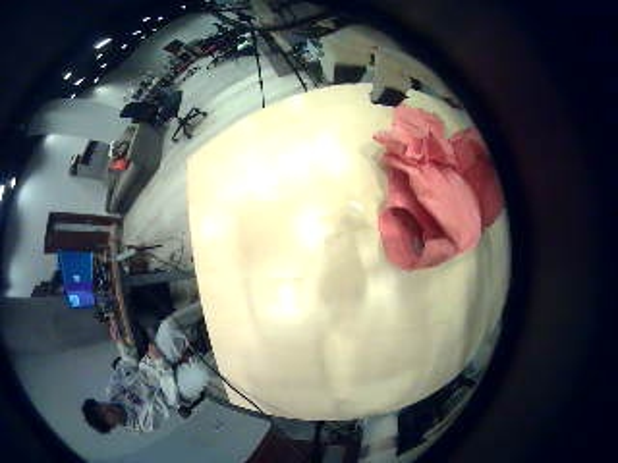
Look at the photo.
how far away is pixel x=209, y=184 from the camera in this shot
Estimated at 12.9 in.
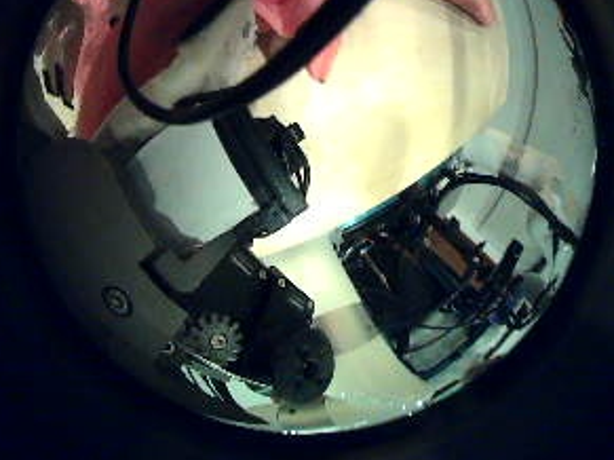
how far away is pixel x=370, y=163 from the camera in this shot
Estimated at 5.0 in.
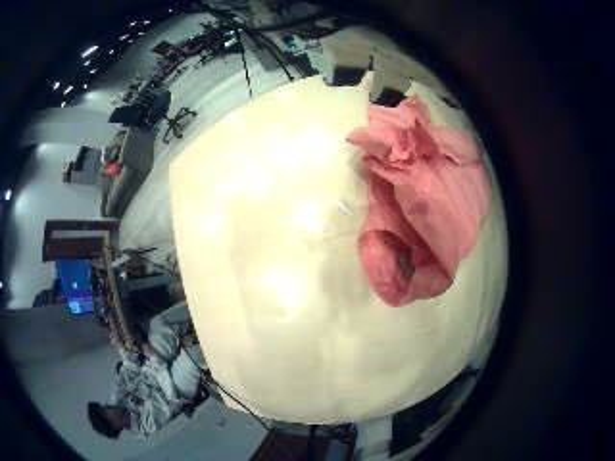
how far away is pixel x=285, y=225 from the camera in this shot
Estimated at 8.2 in.
